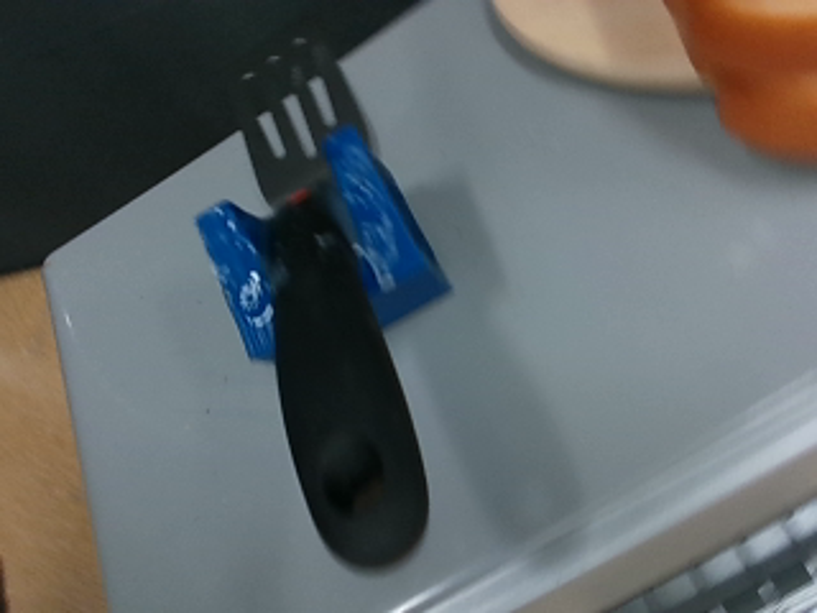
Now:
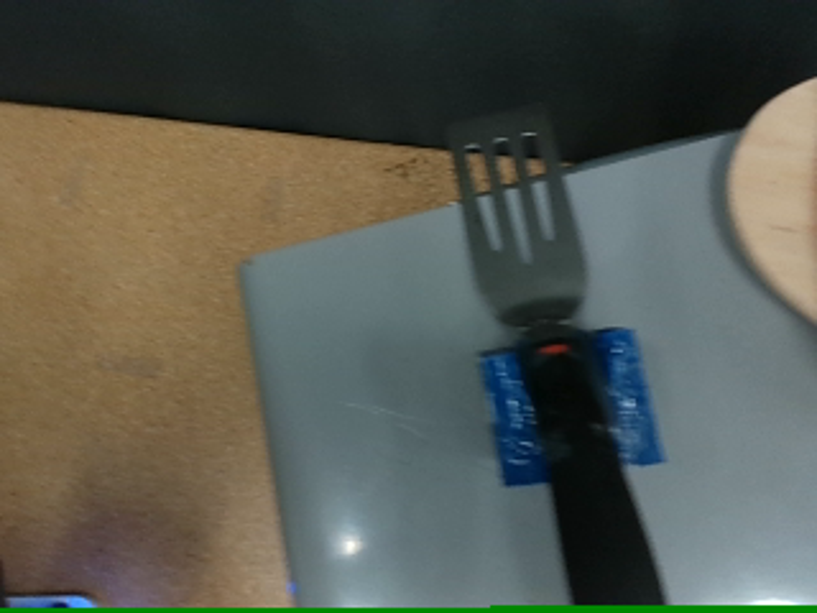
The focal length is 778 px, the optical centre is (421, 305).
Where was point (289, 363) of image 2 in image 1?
[89, 348]
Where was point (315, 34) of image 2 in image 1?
[190, 103]
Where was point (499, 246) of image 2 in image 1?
[281, 152]
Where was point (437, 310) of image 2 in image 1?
hidden
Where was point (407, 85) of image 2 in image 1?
hidden
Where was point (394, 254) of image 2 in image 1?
[181, 201]
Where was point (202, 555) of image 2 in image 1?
out of view
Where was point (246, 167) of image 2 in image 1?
hidden
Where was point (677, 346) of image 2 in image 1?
[482, 175]
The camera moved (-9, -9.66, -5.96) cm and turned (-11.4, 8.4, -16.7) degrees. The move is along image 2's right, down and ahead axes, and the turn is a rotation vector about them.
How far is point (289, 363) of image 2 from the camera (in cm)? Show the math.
Same point in image 1: (89, 348)
Lens distortion: small
Corrected for the turn = (89, 348) rotated by (11.4, -8.4, 16.7) degrees = (-39, 66)
Parallax in x = -39 − 289 = -328 px
Pixels from centre = -39 − 421 = -460 px
Depth = (focal length × move right − pixels from centre × move ahead) ÷ parallax = (778 × (-9) − (-460) × (-5.96)) ÷ (-328) = (-7002 − 2741.6) ÷ (-328) = -9743.6 ÷ (-328) = 29.7 cm
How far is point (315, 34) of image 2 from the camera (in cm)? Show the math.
Same point in image 1: (190, 103)
Lens distortion: small
Corrected for the turn = (190, 103) rotated by (11.4, -8.4, 16.7) degrees = (138, -175)
Parallax in y = -175 − 34 = -209 px
Pixels from centre = -175 − 305 = -480 px
Depth = (focal length × move down − pixels from centre × move ahead) ÷ parallax = (778 × (-9.66) − (-480) × (-5.96)) ÷ (-209) = (-7515.48 − 2860.8) ÷ (-209) = -10376.28 ÷ (-209) = 49.6 cm
